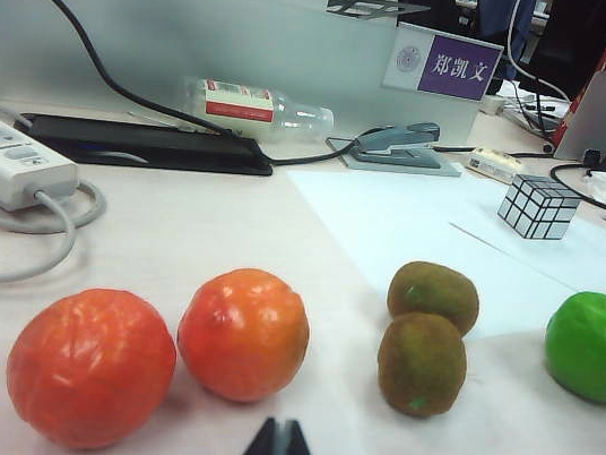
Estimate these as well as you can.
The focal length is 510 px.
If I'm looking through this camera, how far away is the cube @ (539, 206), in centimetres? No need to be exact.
Roughly 58 centimetres from the viewpoint.
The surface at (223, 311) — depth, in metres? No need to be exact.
The camera is 0.28 metres from the surface at (223, 311).
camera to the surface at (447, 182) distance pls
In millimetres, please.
It's roughly 700 millimetres from the lens.
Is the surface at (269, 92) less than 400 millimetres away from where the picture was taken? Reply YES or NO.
NO
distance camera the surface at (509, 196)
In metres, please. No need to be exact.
0.63 metres.
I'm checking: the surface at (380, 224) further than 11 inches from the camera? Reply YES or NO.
YES
